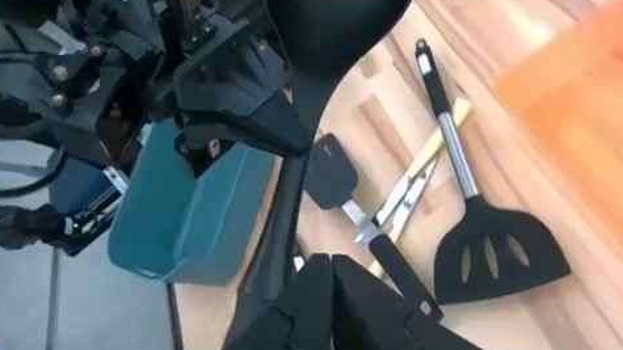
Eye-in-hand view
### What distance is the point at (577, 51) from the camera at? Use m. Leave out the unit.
0.45

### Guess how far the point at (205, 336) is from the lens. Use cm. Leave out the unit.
60

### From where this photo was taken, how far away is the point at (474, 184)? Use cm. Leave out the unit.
47

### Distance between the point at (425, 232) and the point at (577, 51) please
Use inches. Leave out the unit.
10

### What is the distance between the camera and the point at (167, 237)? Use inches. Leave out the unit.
27

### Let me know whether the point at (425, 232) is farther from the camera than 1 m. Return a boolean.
False

